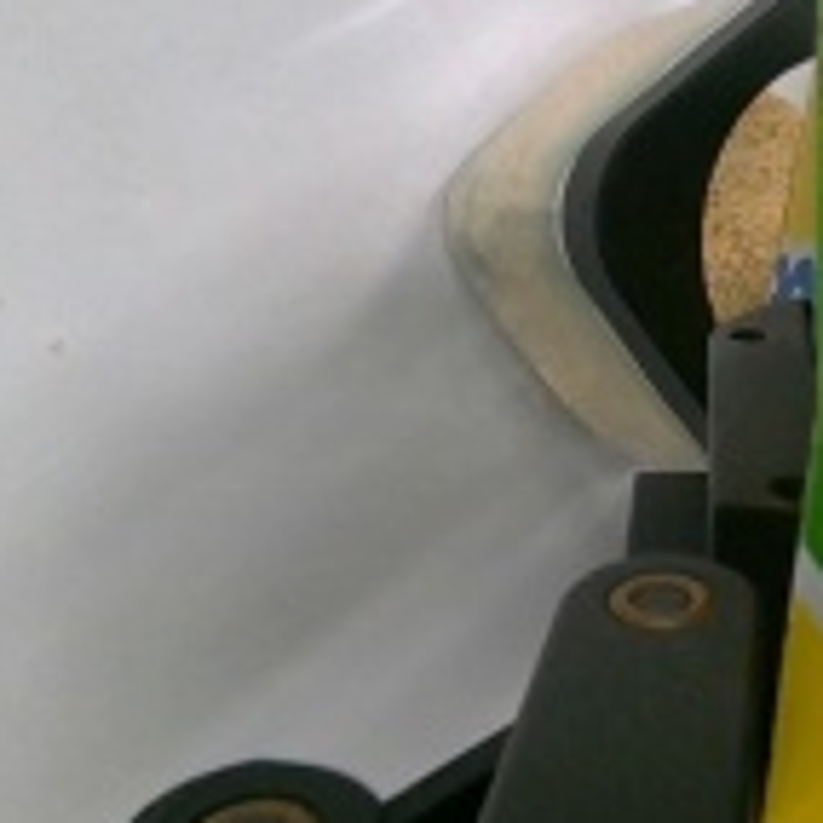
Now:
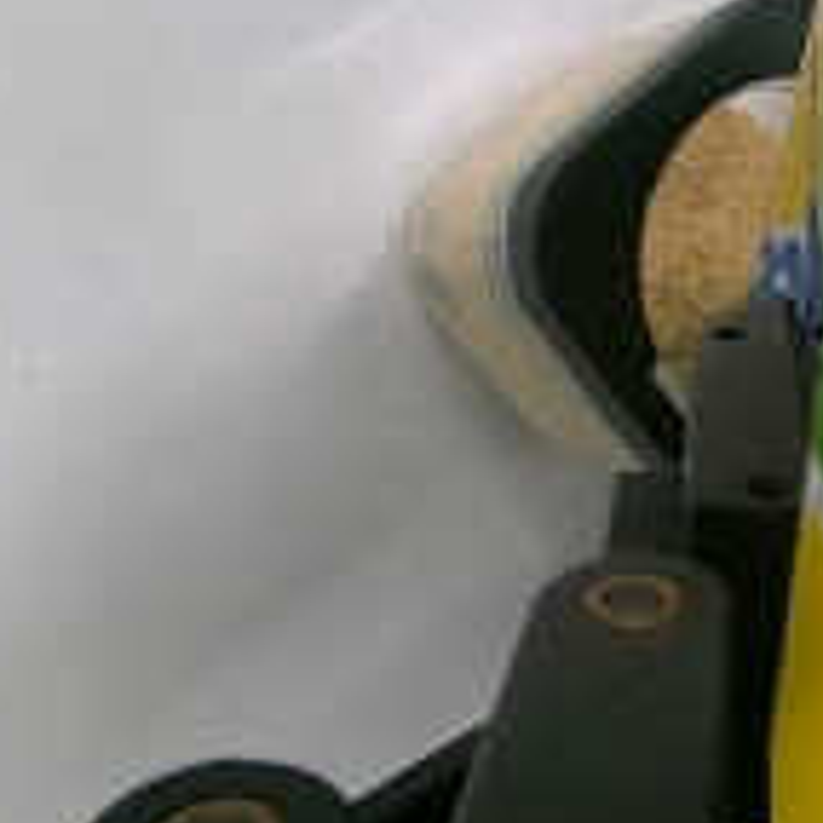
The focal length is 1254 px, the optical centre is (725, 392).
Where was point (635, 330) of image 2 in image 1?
[696, 308]
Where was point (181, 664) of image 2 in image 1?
[209, 644]
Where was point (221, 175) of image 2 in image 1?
[256, 144]
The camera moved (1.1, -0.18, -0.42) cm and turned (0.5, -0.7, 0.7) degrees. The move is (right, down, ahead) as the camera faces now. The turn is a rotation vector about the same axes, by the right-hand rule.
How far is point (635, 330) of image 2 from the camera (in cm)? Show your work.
Match in image 1: (696, 308)
Lens distortion: small
With the camera's turn undone = (696, 308) rotated by (-0.5, 0.7, -0.7) degrees = (710, 319)
Parallax in x = 710 - 635 = 75 px
Pixels from centre = 710 - 725 = -15 px
Depth = (focal length × move right - pixels from centre × move ahead) / parallax = (1254 × 1.1 - (-15) × (-0.42)) / 75 = (1379.4 - 6.3) / 75 = 1373.1 / 75 = 18.3 cm
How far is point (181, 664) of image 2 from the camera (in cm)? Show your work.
Match in image 1: (209, 644)
Lens distortion: small
With the camera's turn undone = (209, 644) rotated by (-0.5, 0.7, -0.7) degrees = (229, 660)
Parallax in x = 229 - 181 = 48 px
Pixels from centre = 229 - 725 = -496 px
Depth = (focal length × move right - pixels from centre × move ahead) / parallax = (1254 × 1.1 - (-496) × (-0.42)) / 48 = (1379.4 - 208.32) / 48 = 1171.08 / 48 = 24.4 cm
